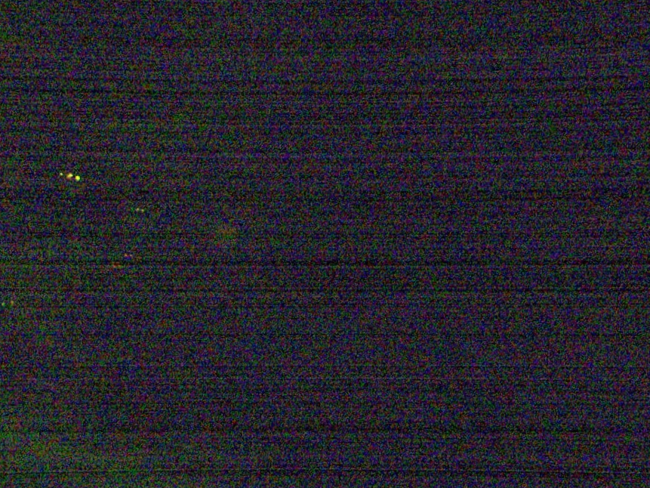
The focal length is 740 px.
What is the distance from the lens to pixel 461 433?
5.26 meters

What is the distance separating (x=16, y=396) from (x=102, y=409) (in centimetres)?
110

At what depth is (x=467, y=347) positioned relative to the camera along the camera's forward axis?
5927 millimetres

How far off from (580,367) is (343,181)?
2.68 meters

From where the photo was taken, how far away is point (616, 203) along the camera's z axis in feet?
17.7

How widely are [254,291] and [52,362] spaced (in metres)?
4.00

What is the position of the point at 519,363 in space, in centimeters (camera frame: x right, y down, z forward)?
(157, 93, 599)

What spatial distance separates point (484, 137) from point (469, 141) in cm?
18

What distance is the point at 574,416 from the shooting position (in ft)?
17.5

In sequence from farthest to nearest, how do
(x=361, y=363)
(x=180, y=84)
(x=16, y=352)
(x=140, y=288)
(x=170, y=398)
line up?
(x=16, y=352), (x=170, y=398), (x=140, y=288), (x=180, y=84), (x=361, y=363)

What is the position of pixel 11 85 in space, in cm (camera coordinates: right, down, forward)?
(-444, -214, 1064)

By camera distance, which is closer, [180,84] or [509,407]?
[180,84]

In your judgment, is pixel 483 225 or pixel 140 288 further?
pixel 483 225

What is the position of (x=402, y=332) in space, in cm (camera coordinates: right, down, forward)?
(61, 68, 584)

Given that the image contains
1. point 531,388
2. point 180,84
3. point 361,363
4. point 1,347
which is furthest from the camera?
point 1,347

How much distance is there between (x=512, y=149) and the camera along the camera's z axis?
6.73 metres

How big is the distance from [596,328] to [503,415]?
4.44 feet

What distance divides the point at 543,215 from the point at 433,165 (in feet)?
6.45

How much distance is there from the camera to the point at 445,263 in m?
7.23

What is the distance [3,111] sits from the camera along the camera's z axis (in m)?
9.52

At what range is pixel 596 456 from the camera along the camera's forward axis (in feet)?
20.4

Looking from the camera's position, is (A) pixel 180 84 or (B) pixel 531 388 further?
(B) pixel 531 388

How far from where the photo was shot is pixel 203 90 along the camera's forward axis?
4843 millimetres
